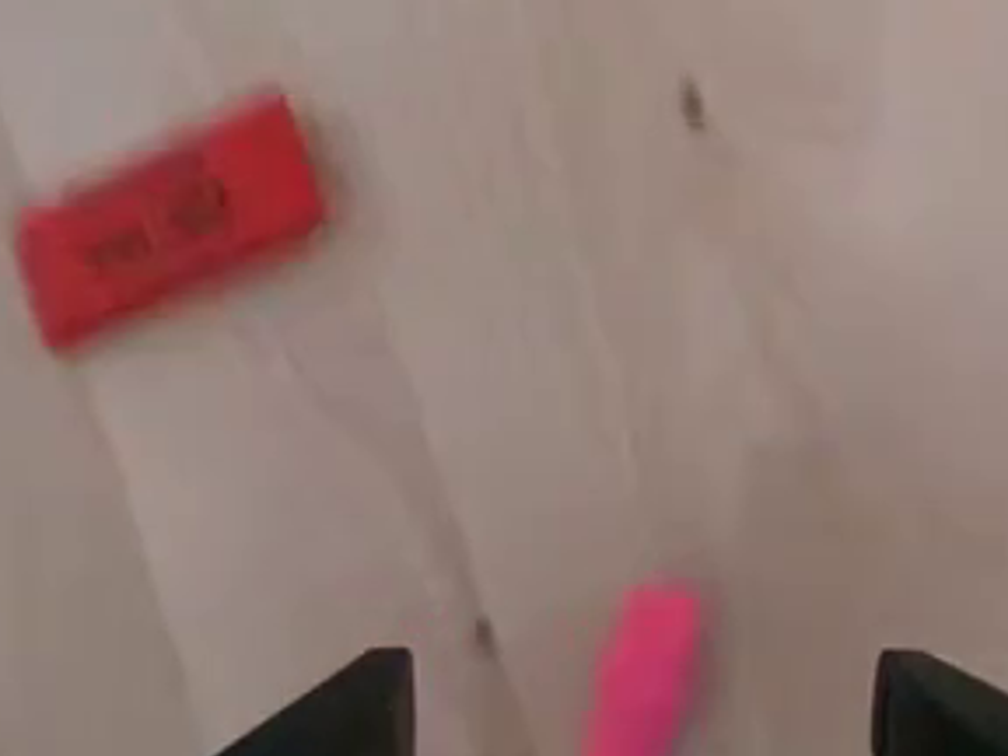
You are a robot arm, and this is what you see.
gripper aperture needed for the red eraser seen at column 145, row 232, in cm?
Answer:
roughly 2.0 cm
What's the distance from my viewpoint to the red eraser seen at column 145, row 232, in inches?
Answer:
6.5 in or so.
